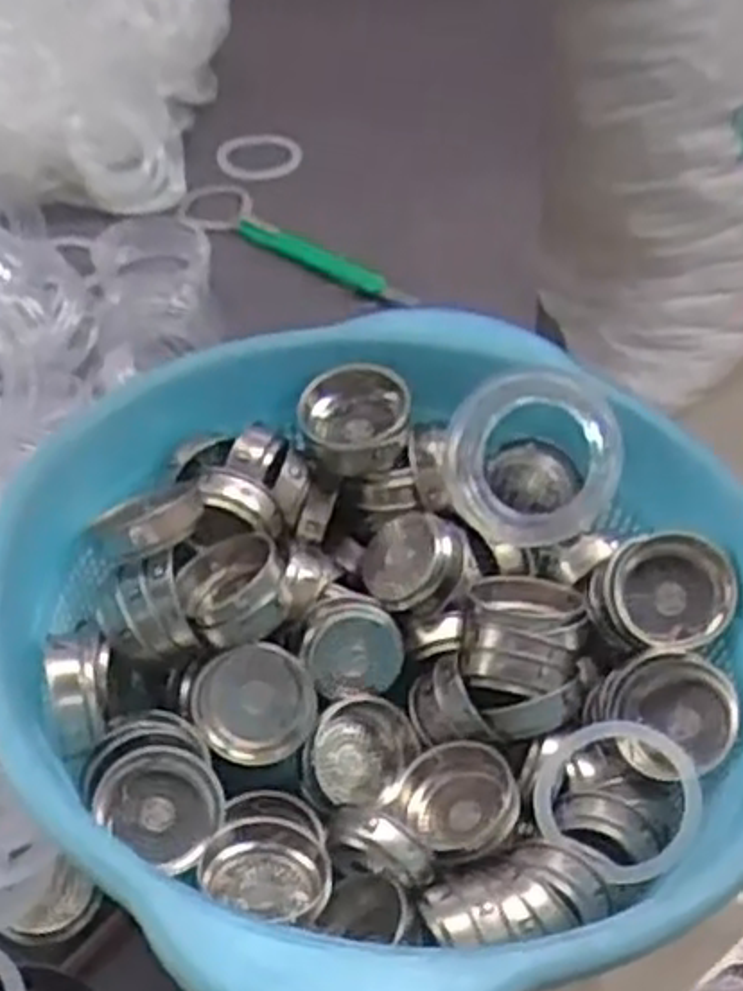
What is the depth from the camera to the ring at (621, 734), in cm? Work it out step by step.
Edges: (531, 802), (702, 802)
Real span across the view ≈ 6.1 cm
Span in the image = 702 - 531 = 171 px
Focal length ≈ 1180 px
Depth = focal length · real span / span in the image = 1180 · 6.1 / 171 = 42.1 cm
